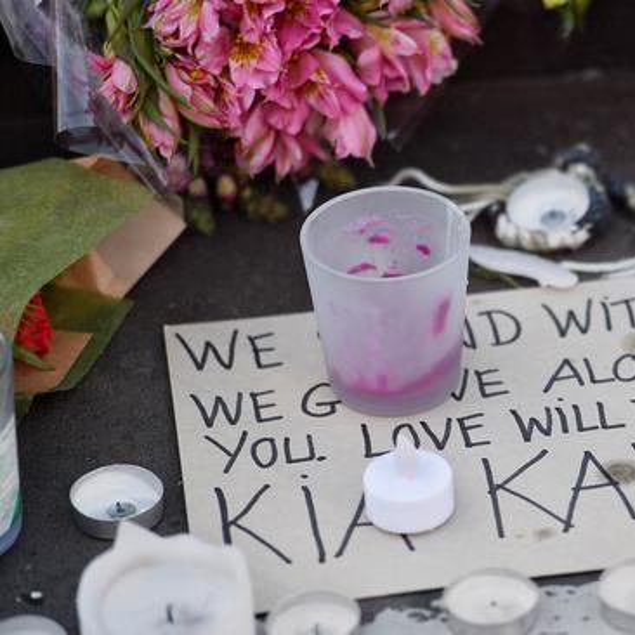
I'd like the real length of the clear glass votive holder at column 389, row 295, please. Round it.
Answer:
10 centimeters
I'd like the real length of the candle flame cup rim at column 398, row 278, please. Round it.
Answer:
7 centimeters
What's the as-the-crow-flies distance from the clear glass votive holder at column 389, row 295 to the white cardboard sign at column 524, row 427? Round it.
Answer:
9 centimeters
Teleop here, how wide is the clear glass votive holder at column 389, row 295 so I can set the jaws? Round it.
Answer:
6 centimeters
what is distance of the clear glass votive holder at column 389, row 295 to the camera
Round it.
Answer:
117 centimeters
